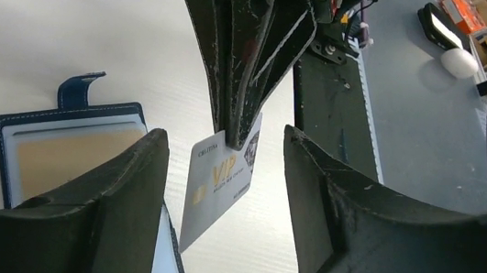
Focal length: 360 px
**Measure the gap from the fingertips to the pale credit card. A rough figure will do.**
0.04 meters

